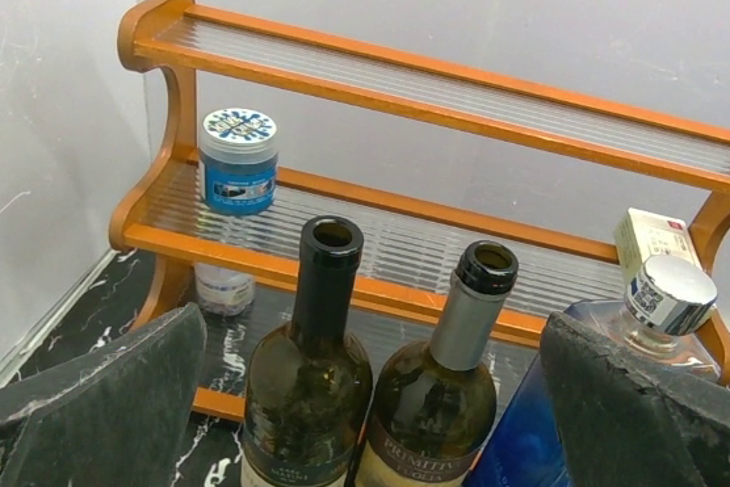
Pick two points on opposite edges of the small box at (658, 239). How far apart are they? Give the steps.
True size ~ 6.2 cm
Endpoints: (618, 248), (688, 233)
Apparent size = sqrt((688 - 618)**2 + (248 - 233)**2) = 72 px
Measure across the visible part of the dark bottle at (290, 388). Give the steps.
True size ~ 6.8 cm
Endpoints: (247, 386), (369, 394)
Apparent size = sqrt((369 - 247)**2 + (394 - 386)**2) = 122 px
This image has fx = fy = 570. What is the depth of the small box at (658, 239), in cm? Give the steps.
Depth = focal length * true size / apparent size = 570 * 6.2 / 72 = 49.1 cm
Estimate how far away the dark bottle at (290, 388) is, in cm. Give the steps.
Depth = focal length * true size / apparent size = 570 * 6.8 / 122 = 31.8 cm
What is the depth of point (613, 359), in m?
0.107
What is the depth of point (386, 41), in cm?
60.7
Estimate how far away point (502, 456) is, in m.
0.360
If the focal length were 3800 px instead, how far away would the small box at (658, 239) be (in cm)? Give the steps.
Depth = focal length * true size / apparent size = 3800 * 6.2 / 72 = 327.2 cm
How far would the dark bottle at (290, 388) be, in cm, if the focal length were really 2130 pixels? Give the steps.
Depth = focal length * true size / apparent size = 2130 * 6.8 / 122 = 118.7 cm
